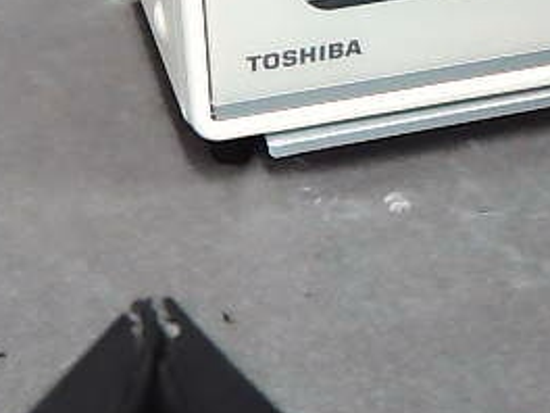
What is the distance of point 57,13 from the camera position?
495 mm

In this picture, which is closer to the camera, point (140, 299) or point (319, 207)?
point (140, 299)

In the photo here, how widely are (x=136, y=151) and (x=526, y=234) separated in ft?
0.498

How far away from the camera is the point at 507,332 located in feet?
0.989

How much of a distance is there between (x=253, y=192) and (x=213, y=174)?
2.0 cm

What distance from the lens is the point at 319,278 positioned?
32.2 cm

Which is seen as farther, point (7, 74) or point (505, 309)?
point (7, 74)

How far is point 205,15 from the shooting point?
0.313 m

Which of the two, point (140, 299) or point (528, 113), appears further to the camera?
point (528, 113)

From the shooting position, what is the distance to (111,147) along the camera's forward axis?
38.8cm

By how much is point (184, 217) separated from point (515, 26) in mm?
137

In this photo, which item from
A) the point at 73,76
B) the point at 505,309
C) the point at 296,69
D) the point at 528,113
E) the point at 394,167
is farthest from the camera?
the point at 73,76

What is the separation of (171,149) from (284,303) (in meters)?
0.102

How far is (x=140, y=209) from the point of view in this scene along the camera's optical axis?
353 mm

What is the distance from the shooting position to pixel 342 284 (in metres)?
0.319

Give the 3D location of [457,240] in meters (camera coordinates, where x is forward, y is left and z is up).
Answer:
(0.335, -0.061, -0.011)

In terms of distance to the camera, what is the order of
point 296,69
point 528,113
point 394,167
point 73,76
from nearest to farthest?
point 296,69, point 394,167, point 528,113, point 73,76

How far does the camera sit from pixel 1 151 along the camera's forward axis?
1.271ft

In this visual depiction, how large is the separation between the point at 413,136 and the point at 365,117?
3.5cm

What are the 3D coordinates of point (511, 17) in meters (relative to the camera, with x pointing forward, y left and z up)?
(0.348, -0.083, 0.068)

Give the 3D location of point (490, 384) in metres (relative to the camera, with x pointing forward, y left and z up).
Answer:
(0.285, -0.060, -0.050)

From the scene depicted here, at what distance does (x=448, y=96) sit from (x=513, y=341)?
99mm

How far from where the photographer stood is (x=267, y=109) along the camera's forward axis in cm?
34.1
